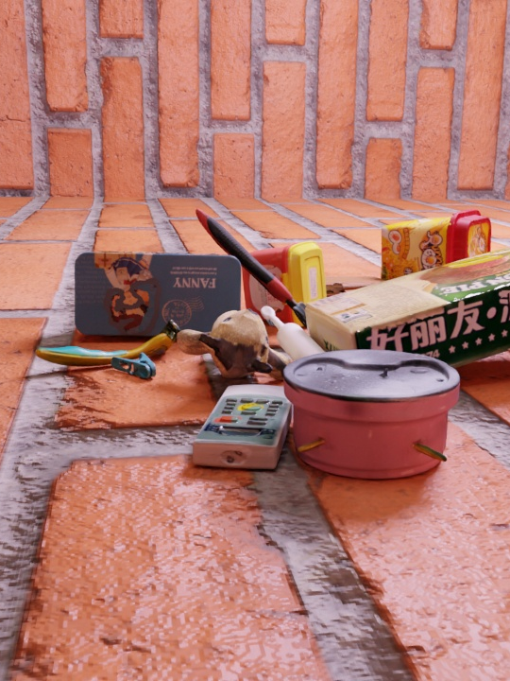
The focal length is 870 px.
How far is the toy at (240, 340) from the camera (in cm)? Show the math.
Opposite edges: (176, 336), (290, 360)
Actual size ≈ 10.2 cm
Size in pixels = √((290 - 176)² + (360 - 336)²) = 116 px
Depth = focal length × actual size / size in pixels = 870 × 10.2 / 116 = 76.5 cm
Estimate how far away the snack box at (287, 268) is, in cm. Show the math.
Opposite edges: (242, 282), (325, 282)
Actual size ≈ 9.3 cm
Size in pixels = 325 - 242 = 83 px
Depth = focal length × actual size / size in pixels = 870 × 9.3 / 83 = 97.5 cm
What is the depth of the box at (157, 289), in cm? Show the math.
Opposite edges: (75, 293), (240, 296)
Actual size ≈ 17.1 cm
Size in pixels = √((240 - 75)² + (296 - 293)²) = 165 px
Depth = focal length × actual size / size in pixels = 870 × 17.1 / 165 = 90.2 cm
